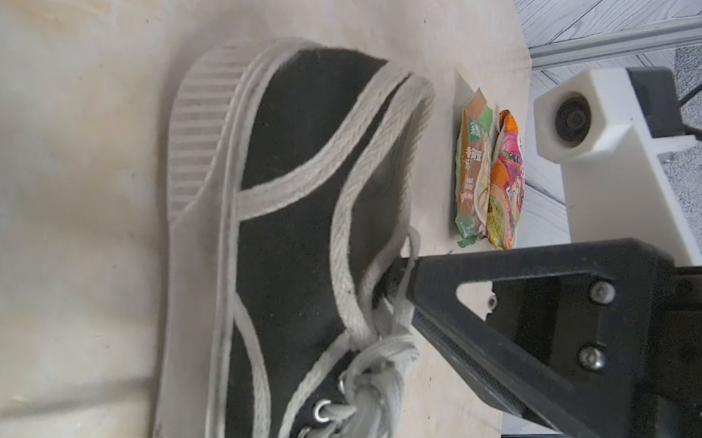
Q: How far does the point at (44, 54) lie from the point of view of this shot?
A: 11.1 centimetres.
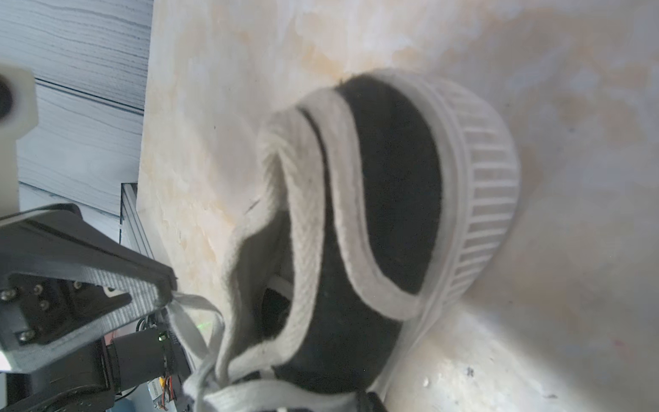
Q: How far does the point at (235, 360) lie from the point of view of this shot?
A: 8.8 centimetres.
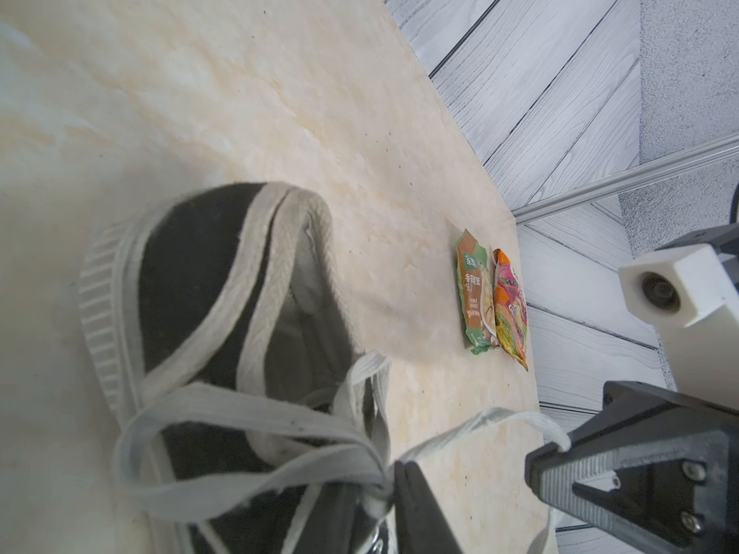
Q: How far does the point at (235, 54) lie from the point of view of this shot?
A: 18.9 centimetres.
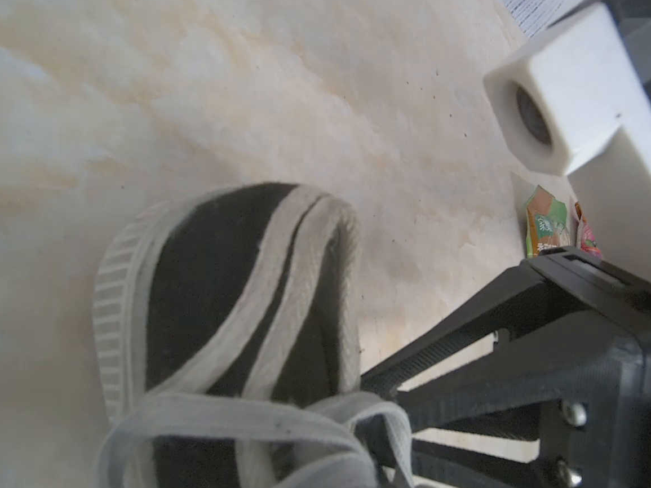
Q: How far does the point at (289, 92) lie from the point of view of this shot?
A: 20.4 centimetres.
